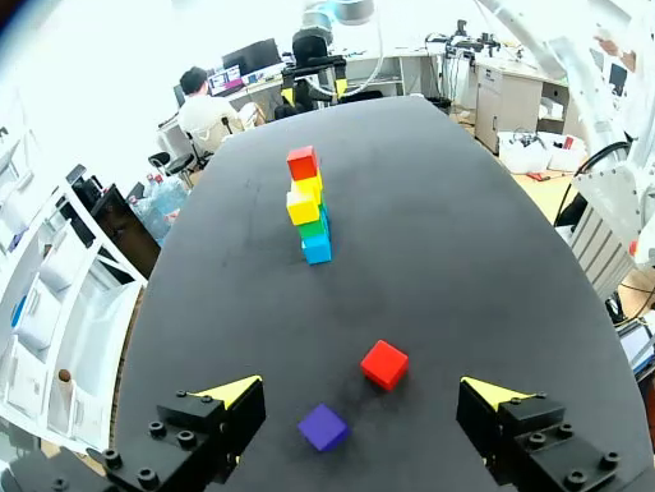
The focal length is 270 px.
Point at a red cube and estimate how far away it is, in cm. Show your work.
Pixel: (386, 363)
Opposite edges: (368, 354), (401, 376)
Apparent span = sqrt((401 - 368)^2 + (376 - 354)^2) = 40 px
Physical span: about 3.5 cm
Distance from the camera = focal length * physical span / apparent span = 270 * 3.5 / 40 = 23.6 cm
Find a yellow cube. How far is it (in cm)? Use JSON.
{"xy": [303, 207], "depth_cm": 28.4}
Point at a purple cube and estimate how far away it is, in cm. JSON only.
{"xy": [323, 427], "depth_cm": 19.6}
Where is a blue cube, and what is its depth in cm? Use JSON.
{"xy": [314, 246], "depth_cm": 31.9}
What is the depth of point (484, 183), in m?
0.399
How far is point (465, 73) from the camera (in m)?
1.951
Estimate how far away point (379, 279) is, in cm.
31.3
